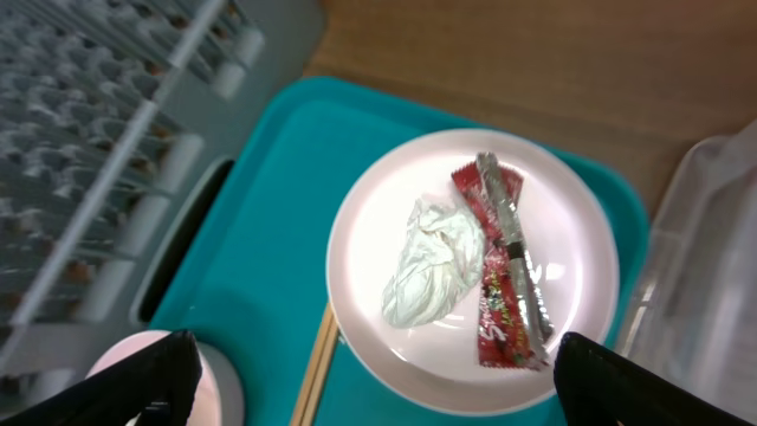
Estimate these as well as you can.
In the wrist camera frame, the gripper points at the round white plate at 421,359 by going down.
Horizontally, the red wrapper at 503,337 is offset from the gripper to the right.
The side offset from the fingertips to the white tissue at 440,268 works out to 0.043m right.
To center on the round white plate at 421,359, the arm must translate right.
For alignment with the teal tray at 245,296, the direction of travel is left.
